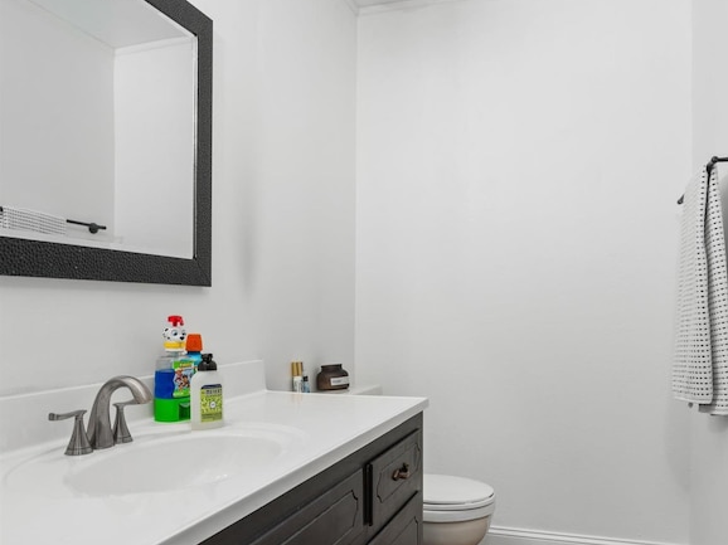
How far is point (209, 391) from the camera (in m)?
1.393
